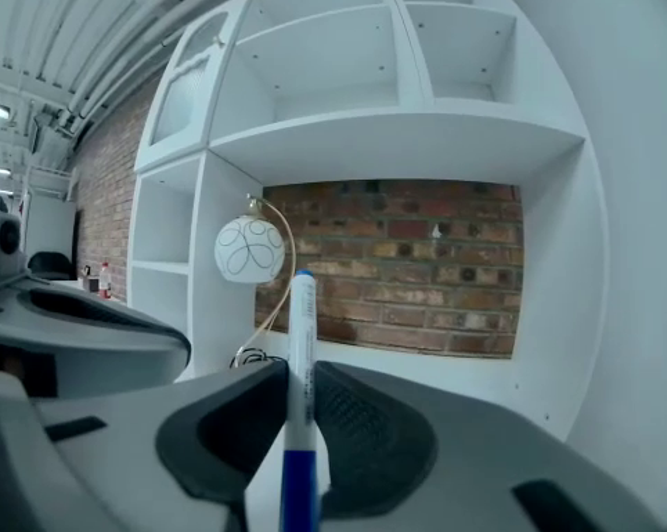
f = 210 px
Input: Give the depth of the white marker at 300,398 relative to the camera. A rough figure will do.
Output: roughly 103 millimeters
Input: Any idea how far the spot at pixel 471,149 is from the white marker at 300,398? A rough figure will do.
Output: roughly 447 millimeters
Input: From the camera, how far is the spot at pixel 431,322? A rough figure will do.
Output: roughly 531 millimeters
Input: Estimate depth: the spot at pixel 471,149. A rough figure will do.
Output: roughly 321 millimeters
Input: I'd like the distance from the camera to the spot at pixel 204,184. A rough figure will do.
Output: roughly 348 millimeters
Input: Based on this photo, what's the distance between the spot at pixel 204,184 and the spot at pixel 212,195? A rough figure will do.
Output: roughly 31 millimeters
Input: How far into the scene is the spot at pixel 381,224, counting from the camera? A rough figure will do.
Output: roughly 562 millimeters
Input: What depth does the camera see the spot at pixel 212,195 at? A rough figure will do.
Output: roughly 375 millimeters
